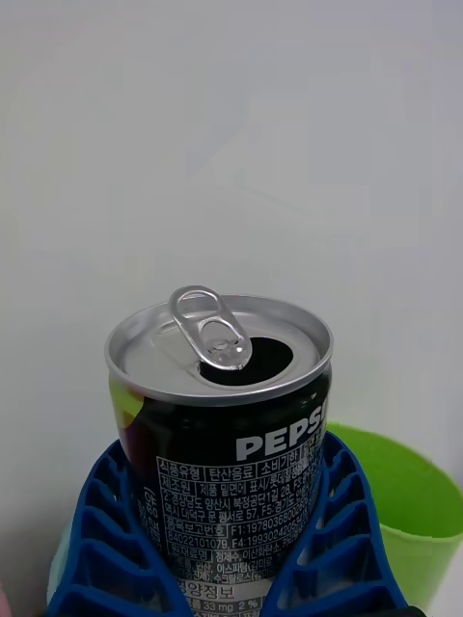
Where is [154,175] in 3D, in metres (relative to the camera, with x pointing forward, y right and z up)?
(0.234, -0.047, 0.083)

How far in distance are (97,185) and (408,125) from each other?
28.6cm

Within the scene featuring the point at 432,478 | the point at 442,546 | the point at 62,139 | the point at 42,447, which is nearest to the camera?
the point at 62,139

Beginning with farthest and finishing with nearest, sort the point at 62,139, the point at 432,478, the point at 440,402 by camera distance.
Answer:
the point at 440,402 → the point at 432,478 → the point at 62,139

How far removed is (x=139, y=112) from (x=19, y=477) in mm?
244

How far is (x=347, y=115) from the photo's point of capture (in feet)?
0.992

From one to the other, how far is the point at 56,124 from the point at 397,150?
0.960 ft

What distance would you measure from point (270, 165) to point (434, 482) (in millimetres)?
372

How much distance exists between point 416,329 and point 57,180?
0.434m

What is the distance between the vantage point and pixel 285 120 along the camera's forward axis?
0.898 feet

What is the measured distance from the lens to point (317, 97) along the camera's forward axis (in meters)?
0.282

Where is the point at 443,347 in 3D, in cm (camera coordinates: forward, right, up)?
(53.3, 30.2, -5.2)

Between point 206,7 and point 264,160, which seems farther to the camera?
point 264,160

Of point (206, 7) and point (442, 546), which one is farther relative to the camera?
point (442, 546)

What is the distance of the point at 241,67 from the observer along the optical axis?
24.4 centimetres

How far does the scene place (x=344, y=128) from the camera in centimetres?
30.6

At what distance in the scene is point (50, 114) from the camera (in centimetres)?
19.6

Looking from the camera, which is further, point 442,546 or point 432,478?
point 432,478

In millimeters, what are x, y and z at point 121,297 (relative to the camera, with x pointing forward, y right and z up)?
(246, -71, 9)

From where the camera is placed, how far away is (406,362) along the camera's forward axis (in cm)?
48.9

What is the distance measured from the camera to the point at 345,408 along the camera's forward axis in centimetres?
44.5

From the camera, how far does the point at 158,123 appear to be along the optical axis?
0.226 m

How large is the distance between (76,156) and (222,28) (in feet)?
0.398
